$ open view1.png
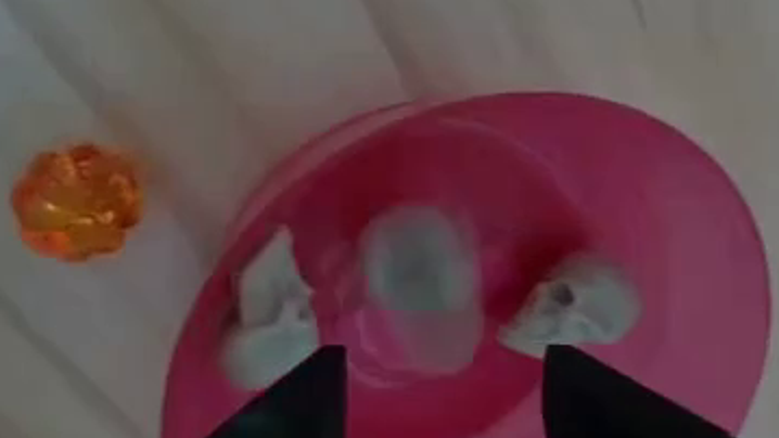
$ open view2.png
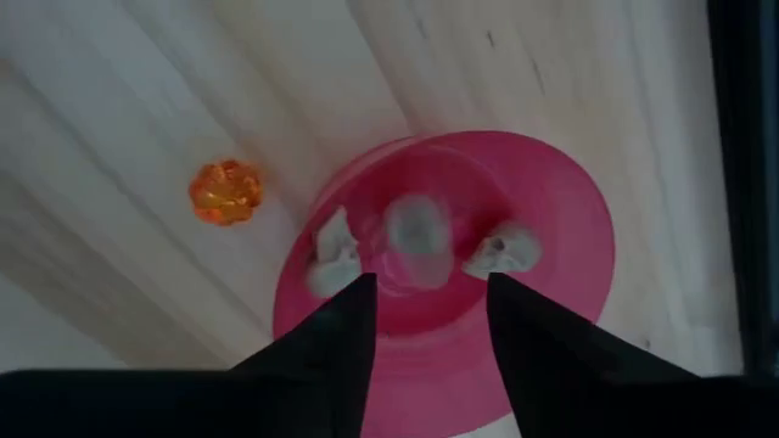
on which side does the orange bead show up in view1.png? left
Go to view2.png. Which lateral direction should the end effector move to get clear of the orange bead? right
